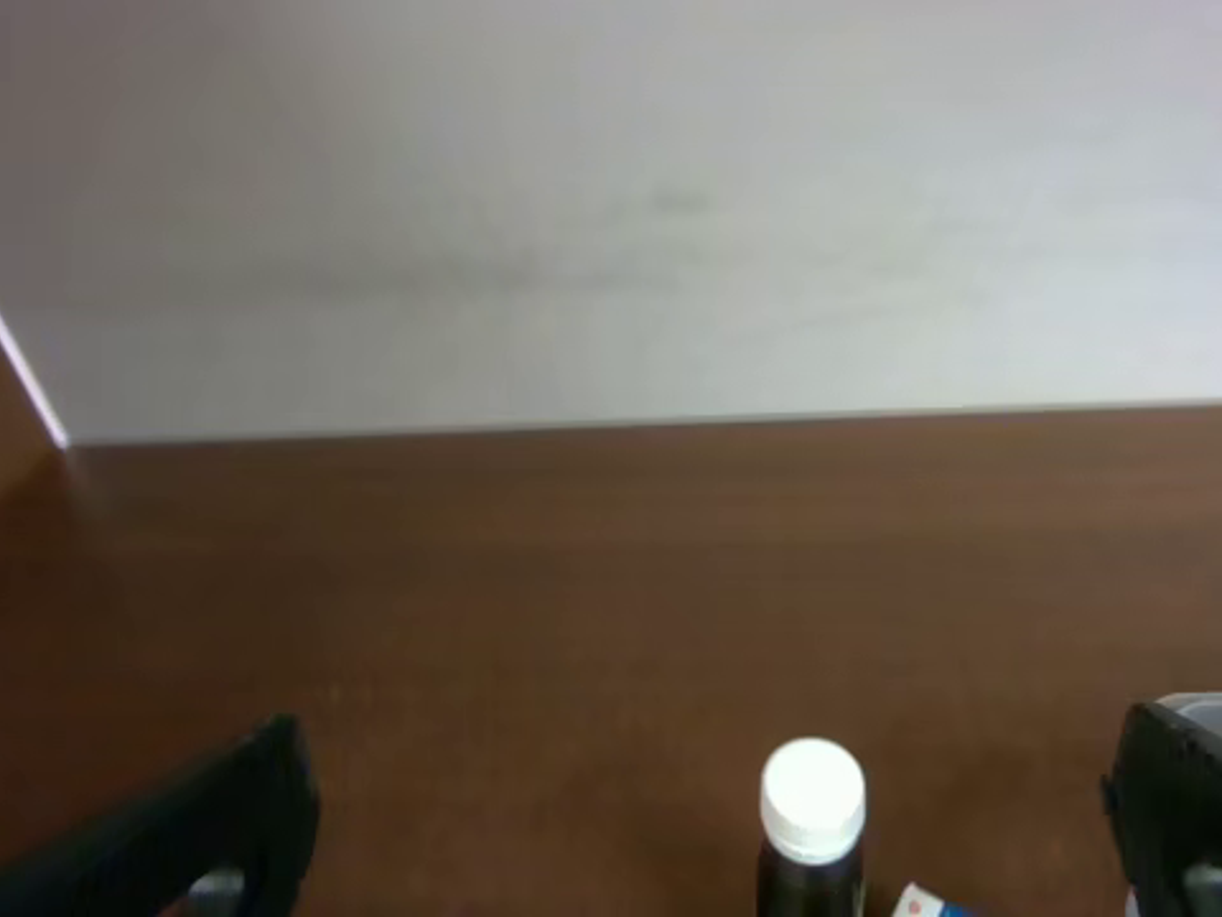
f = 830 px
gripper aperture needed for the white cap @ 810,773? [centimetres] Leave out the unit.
2.8
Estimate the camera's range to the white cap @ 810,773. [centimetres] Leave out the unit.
23.7
